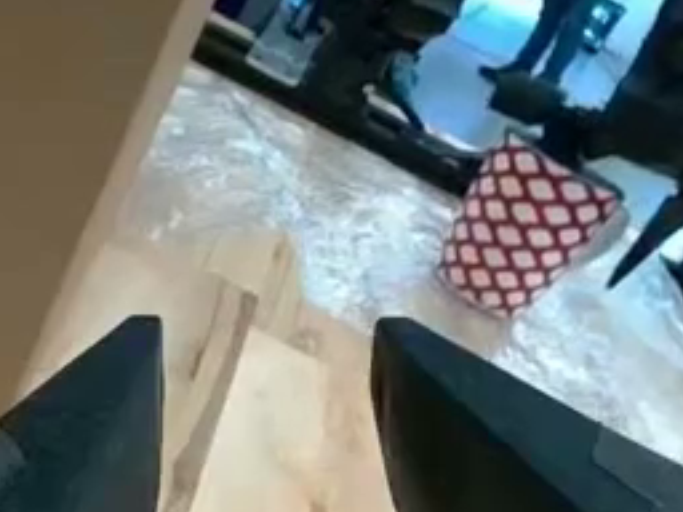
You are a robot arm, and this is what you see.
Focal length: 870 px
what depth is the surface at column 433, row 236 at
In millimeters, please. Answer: Roughly 678 mm from the viewpoint.
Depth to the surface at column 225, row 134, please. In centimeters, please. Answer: The surface at column 225, row 134 sits about 63.8 cm away.
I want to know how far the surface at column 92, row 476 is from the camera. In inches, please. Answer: 2.6 in or so.
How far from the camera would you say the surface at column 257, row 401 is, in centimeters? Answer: Somewhere near 39.7 cm.
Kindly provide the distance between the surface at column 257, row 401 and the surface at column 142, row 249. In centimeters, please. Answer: 11.0 cm
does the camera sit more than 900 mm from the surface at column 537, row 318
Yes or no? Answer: No.
